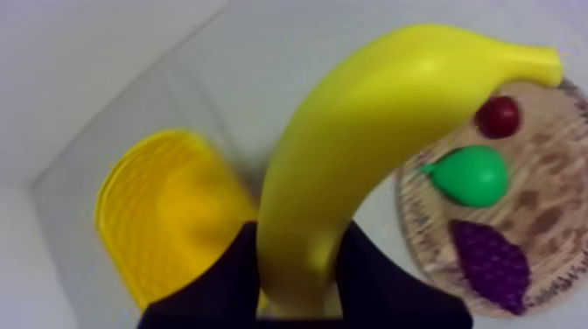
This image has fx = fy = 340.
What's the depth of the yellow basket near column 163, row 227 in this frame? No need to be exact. About 44 centimetres
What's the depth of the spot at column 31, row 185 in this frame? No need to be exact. About 54 centimetres
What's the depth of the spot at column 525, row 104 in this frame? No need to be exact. About 36 centimetres
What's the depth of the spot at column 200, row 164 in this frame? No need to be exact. About 44 centimetres
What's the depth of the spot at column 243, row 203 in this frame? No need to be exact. About 34 centimetres
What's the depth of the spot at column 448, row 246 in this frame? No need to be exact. About 37 centimetres
